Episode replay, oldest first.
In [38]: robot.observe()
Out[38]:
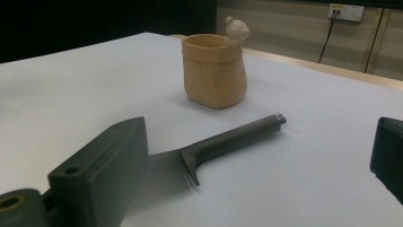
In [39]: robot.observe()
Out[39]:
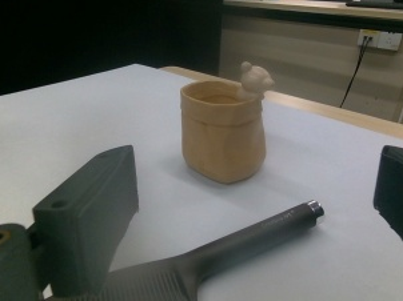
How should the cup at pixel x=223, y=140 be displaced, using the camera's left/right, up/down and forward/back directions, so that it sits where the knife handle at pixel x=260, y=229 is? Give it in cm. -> Right 2.6 centimetres; down 6.2 centimetres; back 4.9 centimetres
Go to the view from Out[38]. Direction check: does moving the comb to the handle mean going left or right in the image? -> Right
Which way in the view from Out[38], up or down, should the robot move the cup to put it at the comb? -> Down
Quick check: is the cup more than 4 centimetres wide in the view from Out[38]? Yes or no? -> Yes
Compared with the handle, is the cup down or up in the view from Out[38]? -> Up
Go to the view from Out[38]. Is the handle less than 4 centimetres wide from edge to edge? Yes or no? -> Yes
